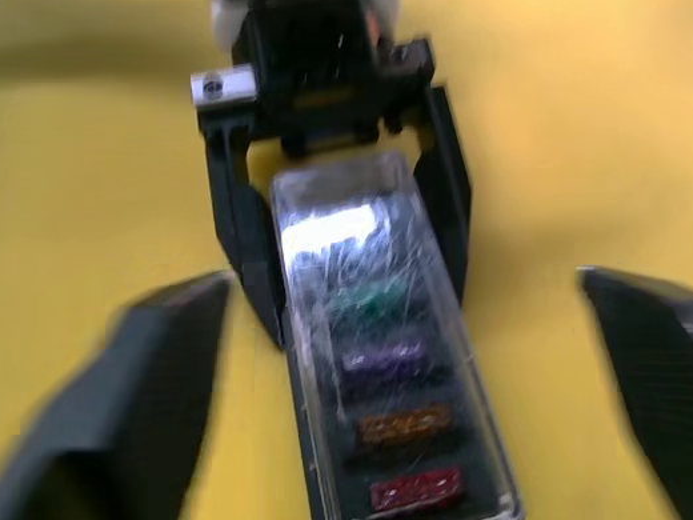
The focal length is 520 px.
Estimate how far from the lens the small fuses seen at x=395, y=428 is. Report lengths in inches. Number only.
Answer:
4.7
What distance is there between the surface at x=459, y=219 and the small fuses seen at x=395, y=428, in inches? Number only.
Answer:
2.7
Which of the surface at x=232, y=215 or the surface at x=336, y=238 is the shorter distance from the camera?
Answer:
surface at x=336, y=238
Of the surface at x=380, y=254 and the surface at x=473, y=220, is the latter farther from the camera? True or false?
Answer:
True
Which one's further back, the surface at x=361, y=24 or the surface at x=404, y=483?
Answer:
surface at x=361, y=24
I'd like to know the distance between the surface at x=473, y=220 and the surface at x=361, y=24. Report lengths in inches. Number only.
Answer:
3.1
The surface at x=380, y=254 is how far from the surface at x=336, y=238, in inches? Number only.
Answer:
0.5
